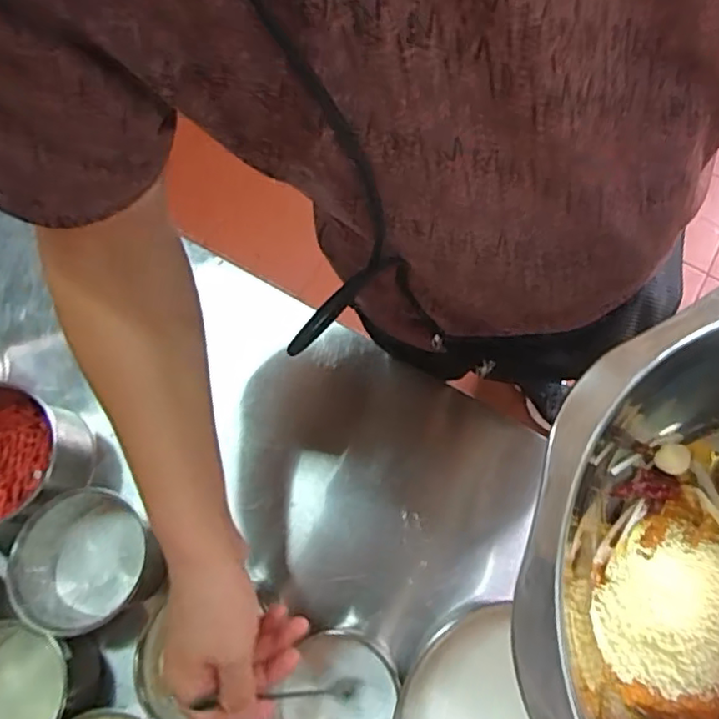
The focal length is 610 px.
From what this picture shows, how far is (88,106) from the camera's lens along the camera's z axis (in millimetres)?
242

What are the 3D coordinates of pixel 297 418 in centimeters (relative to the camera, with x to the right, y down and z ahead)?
(-6.5, 6.2, 71.2)

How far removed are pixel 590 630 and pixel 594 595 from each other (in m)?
0.020

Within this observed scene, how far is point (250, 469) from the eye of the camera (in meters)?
0.697

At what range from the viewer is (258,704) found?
1.674ft

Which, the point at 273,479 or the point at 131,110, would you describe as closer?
the point at 131,110

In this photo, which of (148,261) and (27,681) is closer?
(148,261)

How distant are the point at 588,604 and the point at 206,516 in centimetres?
26.8

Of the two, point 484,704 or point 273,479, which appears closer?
point 484,704

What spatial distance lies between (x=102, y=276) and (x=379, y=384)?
0.361m

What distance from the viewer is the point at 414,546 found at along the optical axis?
0.675 metres

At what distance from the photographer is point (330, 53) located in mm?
225

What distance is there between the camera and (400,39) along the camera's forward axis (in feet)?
0.747

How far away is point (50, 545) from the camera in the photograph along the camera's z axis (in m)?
0.664

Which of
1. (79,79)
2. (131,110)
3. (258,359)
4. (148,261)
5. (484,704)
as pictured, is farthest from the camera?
(258,359)

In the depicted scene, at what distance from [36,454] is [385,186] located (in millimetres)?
567

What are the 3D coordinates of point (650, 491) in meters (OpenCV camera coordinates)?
(0.197, 0.088, 0.397)

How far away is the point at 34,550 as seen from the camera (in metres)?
0.642

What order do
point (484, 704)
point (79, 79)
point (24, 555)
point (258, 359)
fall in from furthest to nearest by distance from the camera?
point (258, 359) > point (24, 555) > point (484, 704) > point (79, 79)

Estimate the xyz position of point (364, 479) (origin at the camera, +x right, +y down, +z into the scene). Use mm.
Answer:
(10, 130, 703)

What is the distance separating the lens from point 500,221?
339 millimetres

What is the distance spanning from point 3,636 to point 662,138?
71.5 cm

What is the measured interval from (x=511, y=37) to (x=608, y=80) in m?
0.077
